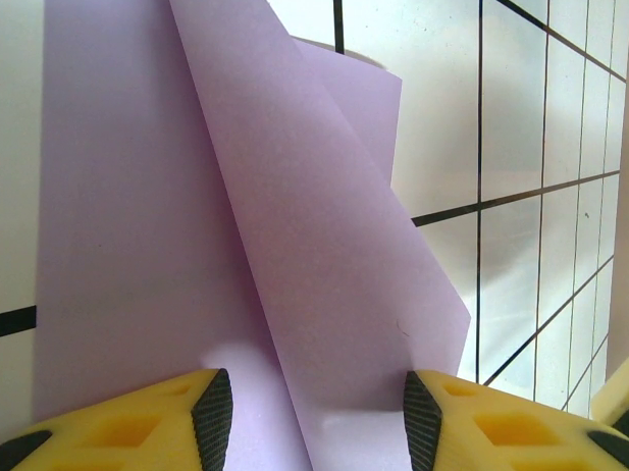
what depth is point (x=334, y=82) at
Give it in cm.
11.8 cm

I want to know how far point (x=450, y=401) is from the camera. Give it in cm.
7.3 cm

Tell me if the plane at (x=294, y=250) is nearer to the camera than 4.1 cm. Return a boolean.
False

